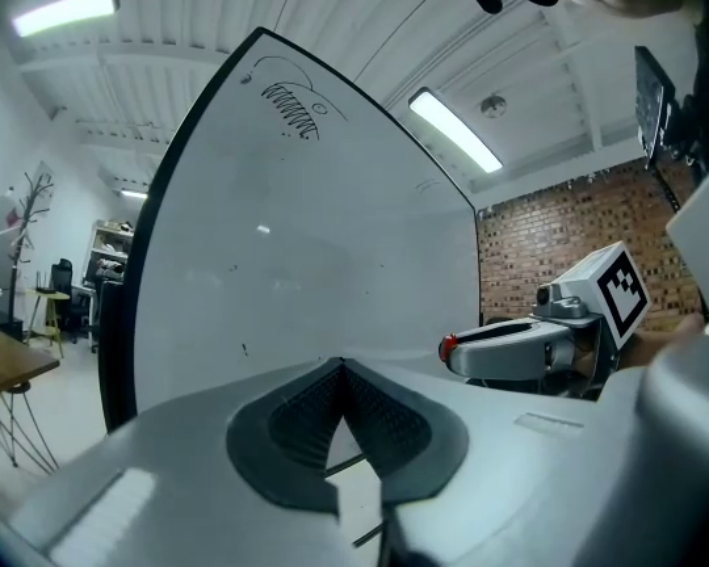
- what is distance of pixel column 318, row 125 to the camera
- About 312 mm.
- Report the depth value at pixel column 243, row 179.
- About 230 mm.
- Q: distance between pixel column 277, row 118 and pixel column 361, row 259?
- About 298 mm.
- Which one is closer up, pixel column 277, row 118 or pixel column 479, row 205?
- Pixel column 277, row 118.
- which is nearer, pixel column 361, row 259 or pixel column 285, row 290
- Pixel column 285, row 290.
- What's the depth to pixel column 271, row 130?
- About 251 mm.
